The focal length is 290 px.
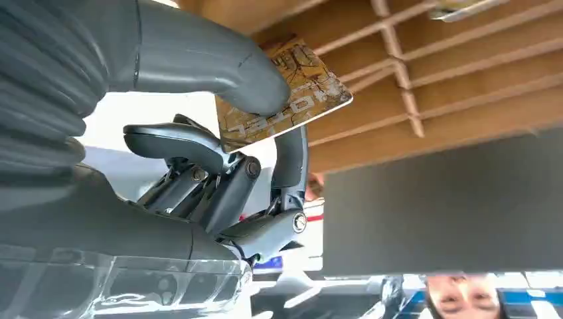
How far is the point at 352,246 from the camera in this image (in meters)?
0.29

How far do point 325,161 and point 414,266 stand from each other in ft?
0.39

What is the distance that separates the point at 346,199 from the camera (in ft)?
1.00

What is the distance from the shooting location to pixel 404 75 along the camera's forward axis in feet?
0.58

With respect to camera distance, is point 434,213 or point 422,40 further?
point 434,213

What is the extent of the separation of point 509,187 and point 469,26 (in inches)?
5.67

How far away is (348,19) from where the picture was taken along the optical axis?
158 mm

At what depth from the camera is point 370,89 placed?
0.22m

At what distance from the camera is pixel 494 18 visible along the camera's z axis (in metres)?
0.15

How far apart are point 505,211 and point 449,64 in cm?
13.2

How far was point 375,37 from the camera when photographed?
0.18m

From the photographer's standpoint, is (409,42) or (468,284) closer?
(409,42)

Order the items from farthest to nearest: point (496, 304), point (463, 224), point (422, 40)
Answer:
point (496, 304), point (463, 224), point (422, 40)

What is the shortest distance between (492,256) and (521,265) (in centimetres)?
1.7

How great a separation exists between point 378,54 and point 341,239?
0.621 feet

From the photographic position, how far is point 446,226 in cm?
24.3

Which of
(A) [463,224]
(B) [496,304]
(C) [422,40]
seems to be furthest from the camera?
(B) [496,304]

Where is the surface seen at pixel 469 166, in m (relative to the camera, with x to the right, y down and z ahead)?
(0.163, 0.004, 0.248)

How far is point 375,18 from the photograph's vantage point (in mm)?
151

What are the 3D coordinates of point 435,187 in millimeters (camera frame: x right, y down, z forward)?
(139, 23, 258)

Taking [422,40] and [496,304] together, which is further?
[496,304]

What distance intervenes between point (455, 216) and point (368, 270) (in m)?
0.09

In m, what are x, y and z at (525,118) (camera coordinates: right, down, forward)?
(0.170, -0.030, 0.198)
